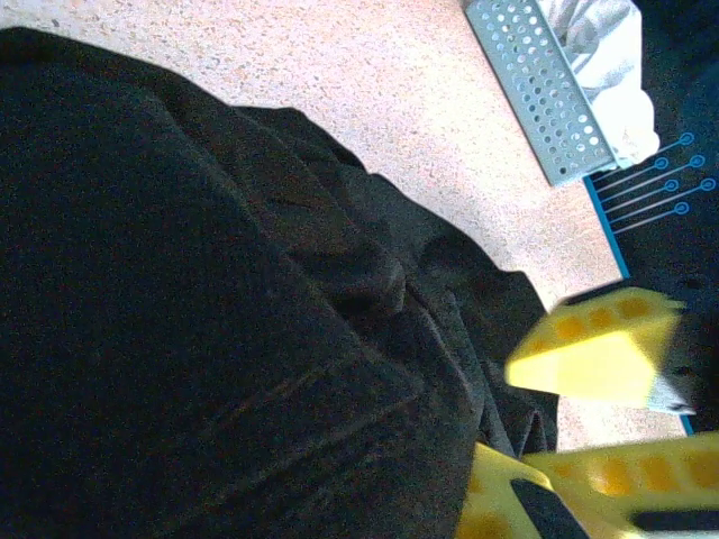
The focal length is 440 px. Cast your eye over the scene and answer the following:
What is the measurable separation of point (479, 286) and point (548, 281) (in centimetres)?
15.6

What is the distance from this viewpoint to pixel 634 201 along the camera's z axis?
0.674 m

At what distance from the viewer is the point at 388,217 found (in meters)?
0.311

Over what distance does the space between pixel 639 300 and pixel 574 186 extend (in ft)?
1.707

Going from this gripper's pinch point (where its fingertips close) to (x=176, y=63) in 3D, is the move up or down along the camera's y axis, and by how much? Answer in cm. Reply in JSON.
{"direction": "up", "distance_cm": 15.6}

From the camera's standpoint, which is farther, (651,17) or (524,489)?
(651,17)

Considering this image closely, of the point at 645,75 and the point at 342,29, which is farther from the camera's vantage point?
the point at 645,75

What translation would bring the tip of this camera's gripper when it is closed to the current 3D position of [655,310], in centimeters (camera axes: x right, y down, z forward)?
(10.8, -1.9, 6.7)

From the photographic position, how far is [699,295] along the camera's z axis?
0.517 ft

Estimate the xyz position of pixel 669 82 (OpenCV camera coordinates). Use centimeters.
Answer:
(45.3, -27.3, 63.3)

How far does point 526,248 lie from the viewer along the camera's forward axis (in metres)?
0.464

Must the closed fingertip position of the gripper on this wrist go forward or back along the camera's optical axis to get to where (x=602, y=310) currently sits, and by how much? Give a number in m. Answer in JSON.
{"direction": "forward", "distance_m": 0.080}

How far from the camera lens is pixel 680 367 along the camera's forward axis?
170mm

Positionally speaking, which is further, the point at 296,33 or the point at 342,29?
the point at 342,29

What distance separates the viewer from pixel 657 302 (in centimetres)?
16.2

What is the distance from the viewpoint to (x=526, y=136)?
569 millimetres

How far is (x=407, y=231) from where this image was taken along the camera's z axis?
325 mm

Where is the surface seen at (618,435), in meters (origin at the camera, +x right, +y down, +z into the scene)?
(0.273, 0.175, 0.456)

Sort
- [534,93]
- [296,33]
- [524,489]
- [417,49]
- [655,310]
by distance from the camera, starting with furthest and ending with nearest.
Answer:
[534,93]
[417,49]
[296,33]
[655,310]
[524,489]

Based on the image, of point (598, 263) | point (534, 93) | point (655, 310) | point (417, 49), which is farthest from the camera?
point (598, 263)

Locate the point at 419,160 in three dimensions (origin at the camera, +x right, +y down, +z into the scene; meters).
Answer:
(0.054, -0.097, 0.389)

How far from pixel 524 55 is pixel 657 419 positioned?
484 millimetres

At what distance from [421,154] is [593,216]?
37.6 cm

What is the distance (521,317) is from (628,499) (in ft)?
0.832

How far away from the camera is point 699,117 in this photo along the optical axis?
611 millimetres

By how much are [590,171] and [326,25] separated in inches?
14.35

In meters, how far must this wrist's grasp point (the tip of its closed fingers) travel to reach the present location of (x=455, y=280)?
0.264
